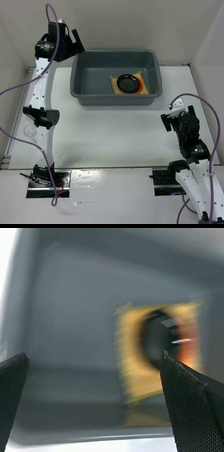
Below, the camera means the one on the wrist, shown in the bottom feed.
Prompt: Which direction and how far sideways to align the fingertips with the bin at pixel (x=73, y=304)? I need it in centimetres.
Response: 6 cm to the left

